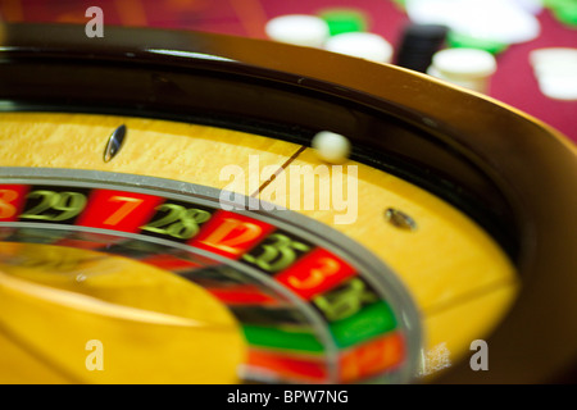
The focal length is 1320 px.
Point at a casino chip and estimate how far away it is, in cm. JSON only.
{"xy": [464, 67], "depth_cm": 78.0}
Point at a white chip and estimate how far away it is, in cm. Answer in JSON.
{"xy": [360, 46], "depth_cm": 83.6}
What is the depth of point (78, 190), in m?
0.573
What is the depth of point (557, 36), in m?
0.946
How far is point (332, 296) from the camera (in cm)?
51.9
